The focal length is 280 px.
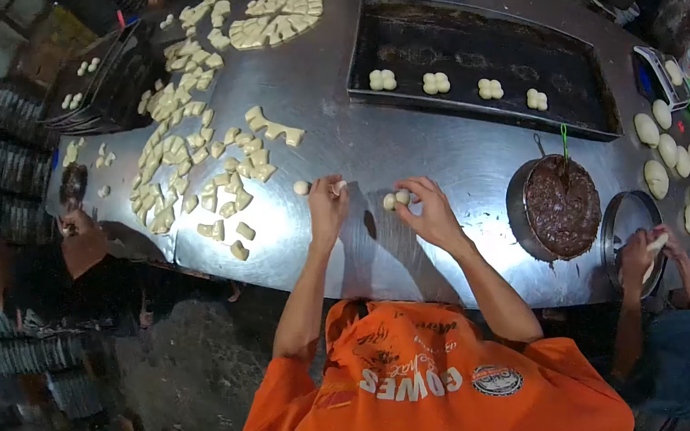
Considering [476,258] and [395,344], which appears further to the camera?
[476,258]

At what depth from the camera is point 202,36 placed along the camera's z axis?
75.1 cm

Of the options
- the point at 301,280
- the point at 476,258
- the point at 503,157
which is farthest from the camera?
the point at 503,157

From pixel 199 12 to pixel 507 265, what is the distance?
1.363m

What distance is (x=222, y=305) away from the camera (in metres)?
1.414

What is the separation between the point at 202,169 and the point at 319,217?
38.7cm

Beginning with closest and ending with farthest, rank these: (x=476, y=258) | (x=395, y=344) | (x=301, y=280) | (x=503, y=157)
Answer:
(x=395, y=344), (x=476, y=258), (x=301, y=280), (x=503, y=157)

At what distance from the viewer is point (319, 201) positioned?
0.519 meters

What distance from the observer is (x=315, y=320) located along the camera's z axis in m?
0.451

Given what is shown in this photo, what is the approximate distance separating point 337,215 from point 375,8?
2.075 ft

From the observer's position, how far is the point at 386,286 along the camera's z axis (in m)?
0.574

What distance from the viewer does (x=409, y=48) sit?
2.118ft

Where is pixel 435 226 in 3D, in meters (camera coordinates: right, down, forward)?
(0.140, 0.018, 0.417)

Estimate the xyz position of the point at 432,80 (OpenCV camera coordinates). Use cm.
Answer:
(21.3, -33.4, 60.6)

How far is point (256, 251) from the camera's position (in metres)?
0.614

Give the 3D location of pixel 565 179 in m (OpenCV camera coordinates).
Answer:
(0.528, -0.081, 0.511)

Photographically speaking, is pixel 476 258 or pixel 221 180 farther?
pixel 221 180

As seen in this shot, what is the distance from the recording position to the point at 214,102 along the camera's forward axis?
0.694 meters

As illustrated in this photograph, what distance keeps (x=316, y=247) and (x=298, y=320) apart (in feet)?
0.432

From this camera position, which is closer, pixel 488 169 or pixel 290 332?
pixel 290 332

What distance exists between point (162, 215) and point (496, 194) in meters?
0.857

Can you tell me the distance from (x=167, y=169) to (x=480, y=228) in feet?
2.729

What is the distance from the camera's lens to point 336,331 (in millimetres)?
501
